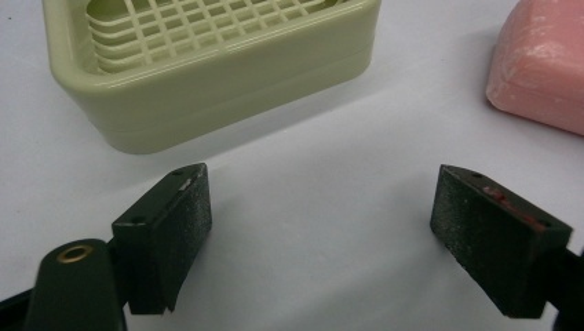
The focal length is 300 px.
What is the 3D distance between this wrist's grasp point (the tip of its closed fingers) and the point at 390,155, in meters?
0.030

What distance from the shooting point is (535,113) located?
0.114 metres

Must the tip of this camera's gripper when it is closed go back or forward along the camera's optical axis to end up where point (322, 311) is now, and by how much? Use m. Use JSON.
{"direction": "back", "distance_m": 0.024}

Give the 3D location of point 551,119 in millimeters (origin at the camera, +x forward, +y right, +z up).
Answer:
(113, 99, 18)

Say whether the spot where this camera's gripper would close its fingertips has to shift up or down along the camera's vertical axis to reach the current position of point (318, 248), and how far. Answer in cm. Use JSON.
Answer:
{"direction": "down", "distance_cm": 2.0}

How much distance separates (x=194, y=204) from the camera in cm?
8.1

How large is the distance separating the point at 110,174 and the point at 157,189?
50mm

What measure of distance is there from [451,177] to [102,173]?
11.9cm

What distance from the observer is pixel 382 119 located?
123 millimetres

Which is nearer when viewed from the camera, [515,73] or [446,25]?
[515,73]

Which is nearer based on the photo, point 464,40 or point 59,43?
point 59,43

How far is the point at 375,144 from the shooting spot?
0.117m

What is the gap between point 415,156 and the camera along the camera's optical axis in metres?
0.114

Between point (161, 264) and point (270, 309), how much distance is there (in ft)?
0.132

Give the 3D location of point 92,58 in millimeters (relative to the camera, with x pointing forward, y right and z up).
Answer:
(109, -73, 39)

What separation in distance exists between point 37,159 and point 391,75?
0.491ft

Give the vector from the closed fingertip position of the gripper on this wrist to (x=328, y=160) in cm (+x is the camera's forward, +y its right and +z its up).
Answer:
(0.0, 0.4, 0.9)

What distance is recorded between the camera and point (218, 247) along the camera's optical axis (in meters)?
0.099

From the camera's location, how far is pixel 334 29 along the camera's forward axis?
10.8 cm

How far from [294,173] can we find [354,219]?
2.8 centimetres

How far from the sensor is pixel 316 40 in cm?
10.8

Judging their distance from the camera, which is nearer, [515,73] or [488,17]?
[515,73]

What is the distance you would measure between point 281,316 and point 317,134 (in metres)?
0.066

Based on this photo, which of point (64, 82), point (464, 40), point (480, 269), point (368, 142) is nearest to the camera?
point (480, 269)

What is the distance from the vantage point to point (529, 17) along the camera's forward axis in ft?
0.364

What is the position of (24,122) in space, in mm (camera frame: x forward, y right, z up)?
(124, -112, 18)

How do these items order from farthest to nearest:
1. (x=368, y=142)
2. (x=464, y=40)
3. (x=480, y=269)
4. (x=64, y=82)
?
1. (x=464, y=40)
2. (x=368, y=142)
3. (x=64, y=82)
4. (x=480, y=269)
